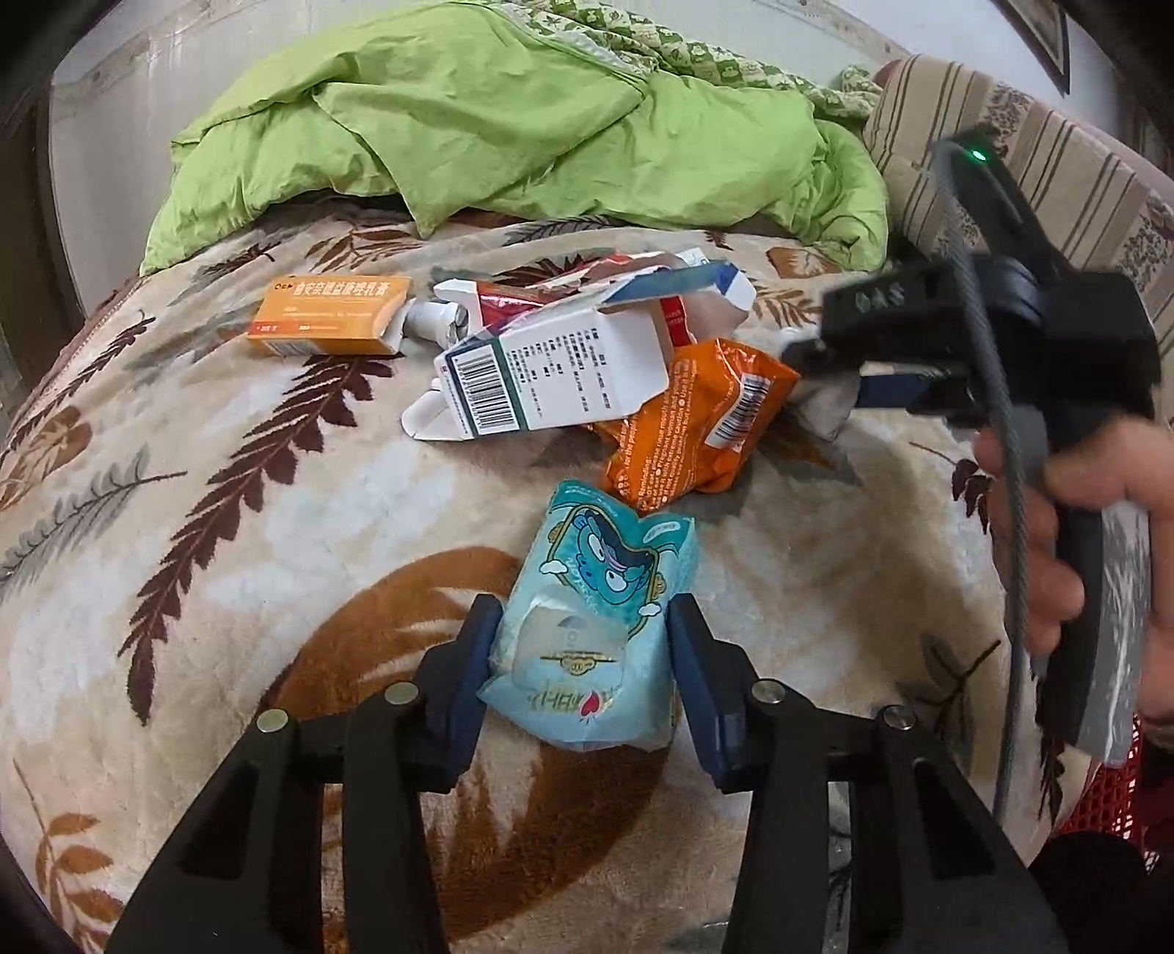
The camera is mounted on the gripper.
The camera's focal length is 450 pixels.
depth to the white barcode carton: 13.5cm
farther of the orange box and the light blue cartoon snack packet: The orange box
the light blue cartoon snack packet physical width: 4.1cm
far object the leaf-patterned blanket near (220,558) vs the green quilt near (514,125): The green quilt
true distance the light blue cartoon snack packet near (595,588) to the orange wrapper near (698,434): 7.2cm
